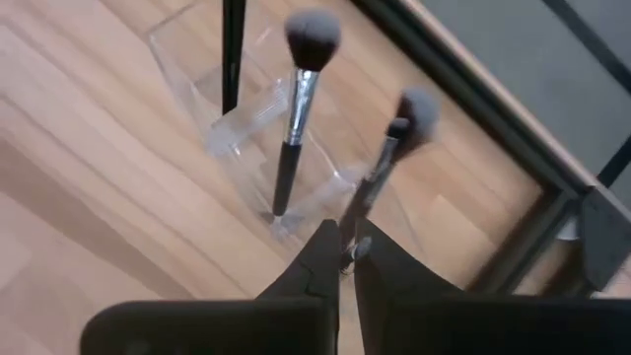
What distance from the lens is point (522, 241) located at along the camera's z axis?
256mm

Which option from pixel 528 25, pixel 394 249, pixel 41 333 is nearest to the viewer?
pixel 394 249

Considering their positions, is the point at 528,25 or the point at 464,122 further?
the point at 528,25

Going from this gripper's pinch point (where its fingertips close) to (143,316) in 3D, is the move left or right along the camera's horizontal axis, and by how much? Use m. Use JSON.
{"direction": "left", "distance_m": 0.029}

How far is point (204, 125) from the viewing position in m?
0.239

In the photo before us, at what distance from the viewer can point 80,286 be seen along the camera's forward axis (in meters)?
0.229

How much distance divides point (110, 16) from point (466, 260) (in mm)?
336

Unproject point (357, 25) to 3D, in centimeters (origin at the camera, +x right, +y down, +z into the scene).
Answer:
(3.6, -12.3, 25.4)

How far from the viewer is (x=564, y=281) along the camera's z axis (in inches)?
10.41

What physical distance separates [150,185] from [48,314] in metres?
0.115

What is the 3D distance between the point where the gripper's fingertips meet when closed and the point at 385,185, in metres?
0.158

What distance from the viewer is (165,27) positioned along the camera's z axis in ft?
0.770

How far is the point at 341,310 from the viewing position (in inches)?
10.03

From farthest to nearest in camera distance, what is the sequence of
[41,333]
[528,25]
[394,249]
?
1. [528,25]
2. [41,333]
3. [394,249]

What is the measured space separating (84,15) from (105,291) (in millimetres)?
200

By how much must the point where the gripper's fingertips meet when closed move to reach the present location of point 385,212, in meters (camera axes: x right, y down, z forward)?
(0.049, 0.008, 0.150)

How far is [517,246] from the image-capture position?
0.256m

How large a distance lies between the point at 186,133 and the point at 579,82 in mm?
1356

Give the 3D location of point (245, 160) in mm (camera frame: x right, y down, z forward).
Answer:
(-51, -15, 243)

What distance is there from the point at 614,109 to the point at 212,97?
144.9cm

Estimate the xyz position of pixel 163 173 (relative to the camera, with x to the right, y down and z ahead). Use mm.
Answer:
(-111, -5, 236)

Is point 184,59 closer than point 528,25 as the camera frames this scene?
Yes

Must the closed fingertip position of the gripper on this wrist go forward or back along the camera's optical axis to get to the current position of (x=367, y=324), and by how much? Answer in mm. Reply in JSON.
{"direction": "back", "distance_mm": 30}

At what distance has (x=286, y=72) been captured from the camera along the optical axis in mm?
247

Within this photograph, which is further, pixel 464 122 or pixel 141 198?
pixel 464 122

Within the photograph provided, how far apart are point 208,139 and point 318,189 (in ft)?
0.302

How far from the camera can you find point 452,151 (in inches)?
10.47
